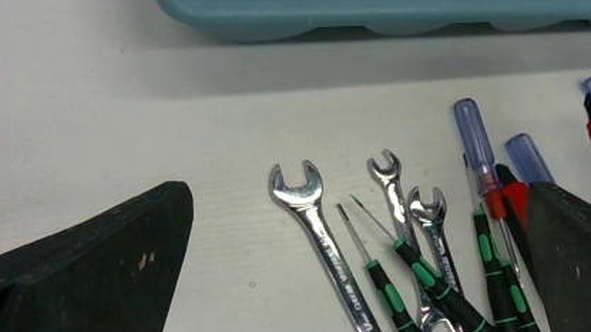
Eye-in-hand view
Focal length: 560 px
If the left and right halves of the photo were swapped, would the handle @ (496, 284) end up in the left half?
Yes.
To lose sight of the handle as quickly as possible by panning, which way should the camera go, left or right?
Left.
